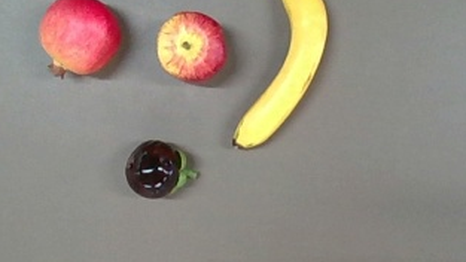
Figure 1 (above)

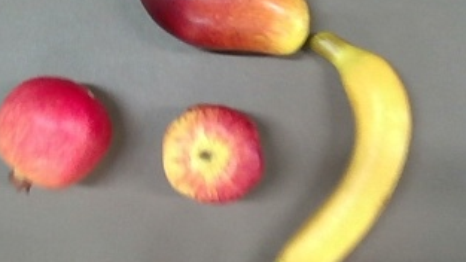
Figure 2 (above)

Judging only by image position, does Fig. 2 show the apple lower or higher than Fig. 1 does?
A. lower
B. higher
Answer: A. lower
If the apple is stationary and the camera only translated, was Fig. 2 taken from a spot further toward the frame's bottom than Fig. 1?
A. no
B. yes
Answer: A. no
